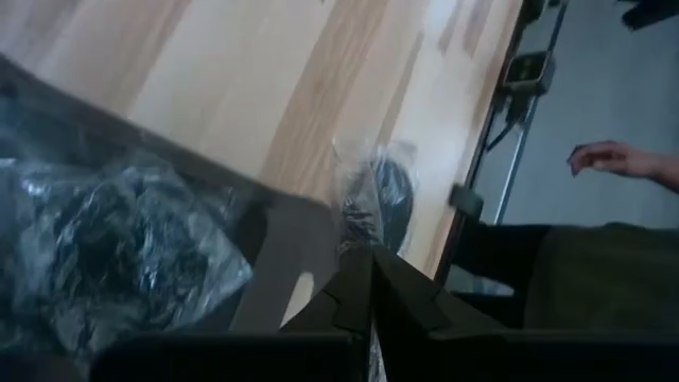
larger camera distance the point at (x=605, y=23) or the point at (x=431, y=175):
the point at (x=605, y=23)
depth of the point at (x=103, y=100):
19.4 cm
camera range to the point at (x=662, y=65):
334.0 cm
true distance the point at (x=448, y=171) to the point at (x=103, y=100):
32.3 cm
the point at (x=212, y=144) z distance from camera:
23.3 cm
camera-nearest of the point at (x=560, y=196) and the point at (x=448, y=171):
the point at (x=448, y=171)
